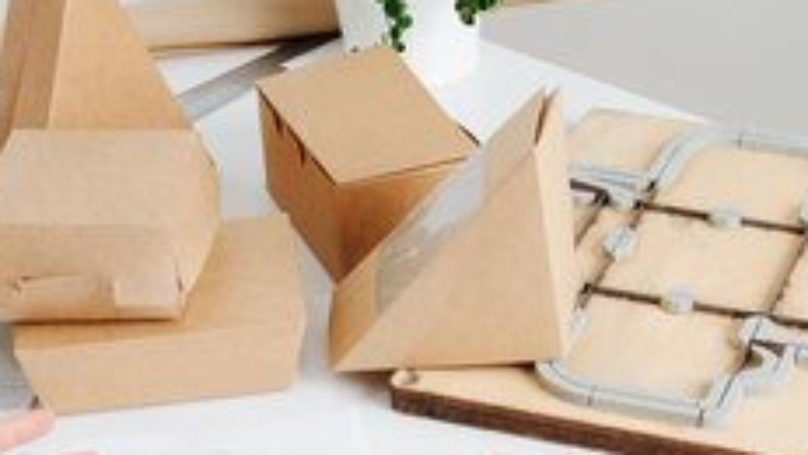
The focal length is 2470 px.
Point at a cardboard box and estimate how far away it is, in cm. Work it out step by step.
Location: (187, 348)
Opposite edges: (36, 390), (302, 292)
Span in the image = √((302 − 36)² + (390 − 292)²) = 283 px
Actual span ≈ 15.0 cm
Depth = focal length × actual span ÷ span in the image = 2470 × 15.0 ÷ 283 = 130.9 cm
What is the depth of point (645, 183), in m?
1.454
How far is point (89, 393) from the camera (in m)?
1.300
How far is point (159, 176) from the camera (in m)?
1.320
